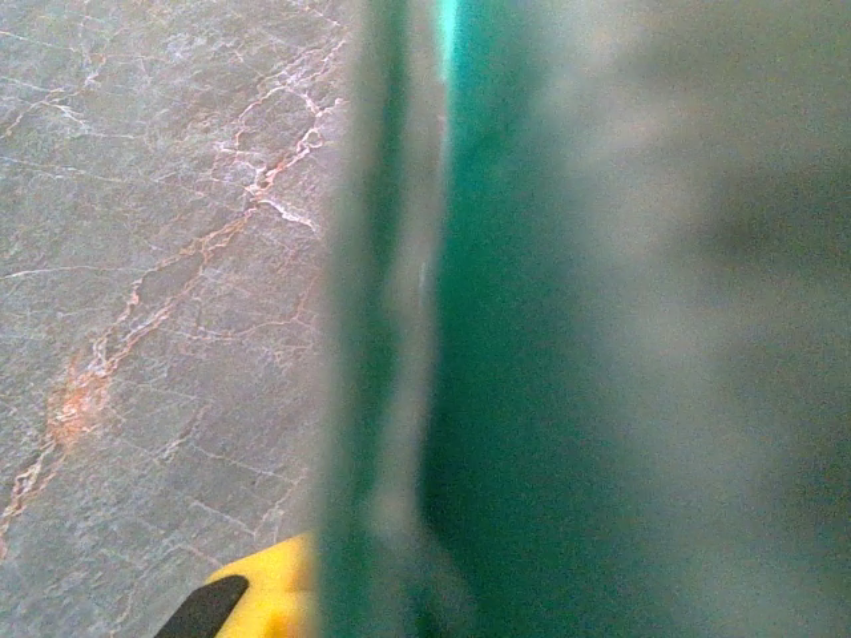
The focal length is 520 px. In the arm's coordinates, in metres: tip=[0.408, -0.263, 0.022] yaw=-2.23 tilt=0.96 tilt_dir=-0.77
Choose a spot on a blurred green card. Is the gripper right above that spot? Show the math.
Blurred green card: at (532, 346)
Going straight down, the gripper lands at: (419, 520)
Offset right in the picture: about 0.026 m
Offset up in the picture: about 0.039 m
Picture right, in the arm's axes = (cos(yaw), sin(yaw)) = (cos(-2.23), sin(-2.23)) = (-0.612, -0.790)
Picture up, in the arm's axes = (-sin(yaw), cos(yaw)) = (0.790, -0.612)
Move = offset right * picture right + offset up * picture up = 0.026 * (-0.612, -0.790) + 0.039 * (0.790, -0.612) = (0.015, -0.044) m
Target = tip + move = (0.408, -0.263) + (0.015, -0.044) = (0.423, -0.307) m
Length of the move = sqrt(0.015^2 + (-0.044)^2) = 0.046 m
Lined up (within 0.02 m)? 0.046 >= 0.02, so no
